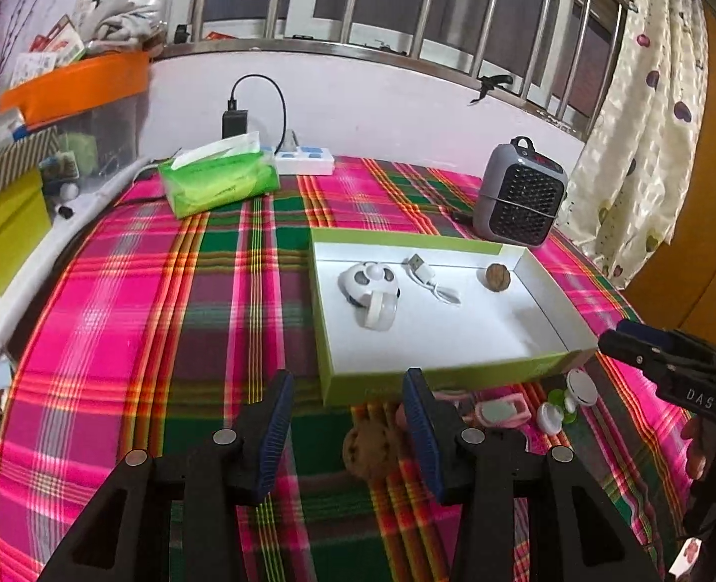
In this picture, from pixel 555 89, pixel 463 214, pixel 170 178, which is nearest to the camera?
pixel 170 178

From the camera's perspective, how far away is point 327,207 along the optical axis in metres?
0.36

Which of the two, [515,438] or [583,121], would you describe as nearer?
[515,438]

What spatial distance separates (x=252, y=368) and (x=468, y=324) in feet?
0.58

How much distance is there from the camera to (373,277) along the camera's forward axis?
0.789ft

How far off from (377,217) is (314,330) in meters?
0.20

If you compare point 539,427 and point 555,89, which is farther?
point 555,89

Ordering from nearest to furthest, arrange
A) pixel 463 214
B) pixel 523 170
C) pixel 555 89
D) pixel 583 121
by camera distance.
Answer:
pixel 523 170 < pixel 463 214 < pixel 555 89 < pixel 583 121

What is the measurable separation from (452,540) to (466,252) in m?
0.26

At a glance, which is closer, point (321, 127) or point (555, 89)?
point (321, 127)

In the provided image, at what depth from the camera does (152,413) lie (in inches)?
5.61

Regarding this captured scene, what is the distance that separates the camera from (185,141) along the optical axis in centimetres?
48.1

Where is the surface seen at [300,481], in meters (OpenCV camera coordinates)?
(-0.029, 0.099, 0.137)

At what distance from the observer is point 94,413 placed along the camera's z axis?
12.7 cm

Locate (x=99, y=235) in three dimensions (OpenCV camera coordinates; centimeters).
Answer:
(-28.5, -6.5, 25.0)

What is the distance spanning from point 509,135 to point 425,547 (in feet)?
2.46

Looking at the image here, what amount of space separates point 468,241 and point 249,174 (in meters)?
0.26

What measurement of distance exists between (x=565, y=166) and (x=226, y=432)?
36.25 inches

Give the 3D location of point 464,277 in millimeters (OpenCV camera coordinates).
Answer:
(109, -14, 301)

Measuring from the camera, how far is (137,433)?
0.13 meters

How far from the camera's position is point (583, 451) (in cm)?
16.8

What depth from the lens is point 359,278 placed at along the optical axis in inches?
9.35

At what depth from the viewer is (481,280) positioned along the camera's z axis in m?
0.30
